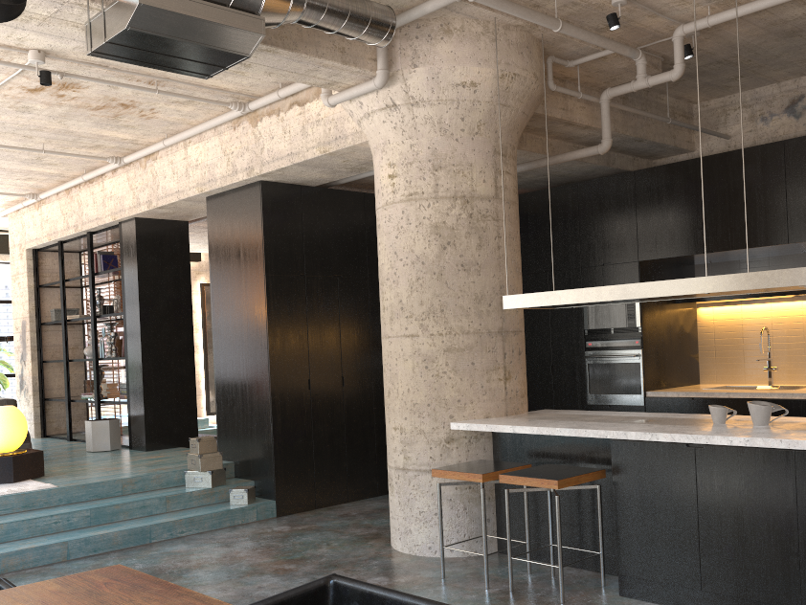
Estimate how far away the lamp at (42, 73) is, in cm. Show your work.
Edge pixels: (33, 49), (45, 86)
Real size ≈ 27.8 cm
Apparent size = √((45 − 33)² + (86 − 49)²) = 39 px
Focal length ≈ 850 px
Distance from the camera = focal length × real size / apparent size = 850 × 27.8 / 39 = 605.9 cm
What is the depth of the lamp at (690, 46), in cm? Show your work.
Edge pixels: (689, 35), (690, 60)
Real size ≈ 18.5 cm
Apparent size = √((690 − 689)² + (60 − 35)²) = 25 px
Distance from the camera = focal length × real size / apparent size = 850 × 18.5 / 25 = 629.0 cm
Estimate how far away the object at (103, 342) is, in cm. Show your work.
Edge pixels: (102, 326), (103, 358)
Real size ≈ 42.7 cm
Apparent size = √((103 − 102)² + (358 − 326)²) = 32 px
Distance from the camera = focal length × real size / apparent size = 850 × 42.7 / 32 = 1134.2 cm
